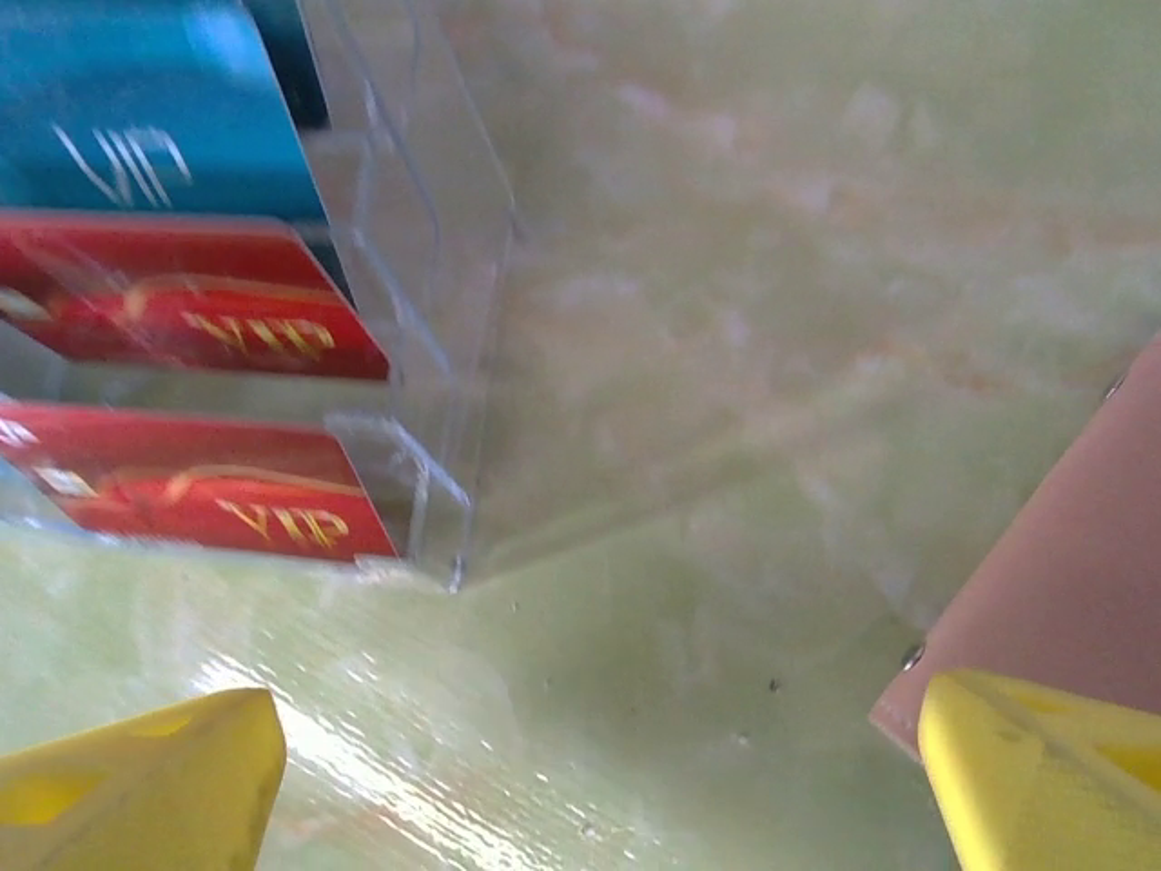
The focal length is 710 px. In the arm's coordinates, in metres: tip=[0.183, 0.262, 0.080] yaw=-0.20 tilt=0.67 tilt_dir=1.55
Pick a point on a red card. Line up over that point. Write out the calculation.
Red card: pixel (127, 472)
Where the gripper would land: (641, 663)
Error right in the picture ~ -0.107 m
Error up in the picture ~ 0.043 m
Picture right, in the arm's axes = (cos(yaw), sin(yaw)) = (cos(-0.20), sin(-0.20)) = (0.980, -0.199)
Picture up, in the arm's axes = (-sin(yaw), cos(yaw)) = (0.199, 0.980)
Move = error right * picture right + error up * picture up = -0.107 * (0.980, -0.199) + 0.043 * (0.199, 0.980) = (-0.096, 0.063) m
New position = tip + move = (0.183, 0.262) + (-0.096, 0.063) = (0.087, 0.325) m
Distance to move = sqrt((-0.096)**2 + 0.063**2) = 0.115 m
Already lined up (within 0.02 m)? 0.115 >= 0.02, so no
